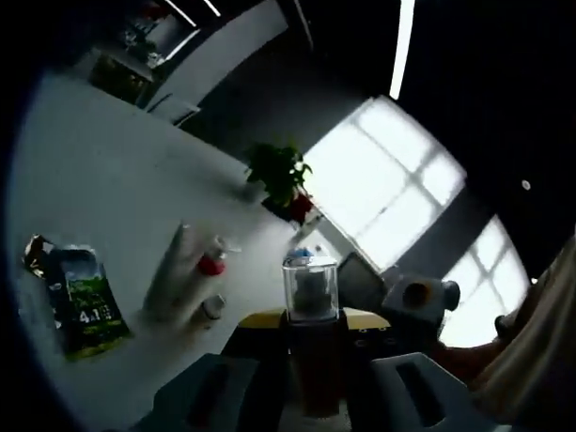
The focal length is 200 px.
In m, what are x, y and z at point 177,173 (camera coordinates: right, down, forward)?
(-0.385, -0.149, 0.601)

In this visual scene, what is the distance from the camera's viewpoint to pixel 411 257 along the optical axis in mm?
1966

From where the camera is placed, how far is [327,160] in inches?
93.30

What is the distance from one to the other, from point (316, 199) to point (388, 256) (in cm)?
111.0

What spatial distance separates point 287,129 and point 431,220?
2.166m

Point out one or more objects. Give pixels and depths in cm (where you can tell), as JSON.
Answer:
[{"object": "small vial", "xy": [210, 309], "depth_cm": 21.7}, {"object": "potted plant", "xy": [279, 176], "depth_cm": 95.8}, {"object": "green sachet", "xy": [84, 304]}, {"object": "white tabletop", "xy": [108, 180]}, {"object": "red-collared pump bottle", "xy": [211, 261], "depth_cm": 23.1}, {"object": "white tube", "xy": [174, 267], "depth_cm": 17.8}]

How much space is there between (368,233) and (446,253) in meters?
1.056

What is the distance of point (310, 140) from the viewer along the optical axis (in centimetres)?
239.5

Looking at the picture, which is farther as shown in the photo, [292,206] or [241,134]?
[241,134]

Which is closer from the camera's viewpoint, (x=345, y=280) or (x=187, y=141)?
(x=187, y=141)

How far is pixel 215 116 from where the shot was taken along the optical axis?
2694 mm

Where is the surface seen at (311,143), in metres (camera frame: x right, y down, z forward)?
(0.283, -0.922, 2.391)

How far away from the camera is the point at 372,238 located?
84.87 inches

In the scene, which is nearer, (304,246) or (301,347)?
(301,347)

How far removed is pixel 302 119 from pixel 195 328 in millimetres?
2626

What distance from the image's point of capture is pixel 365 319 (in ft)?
0.287

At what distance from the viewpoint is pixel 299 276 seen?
9.6 centimetres

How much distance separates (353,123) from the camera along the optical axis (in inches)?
89.97
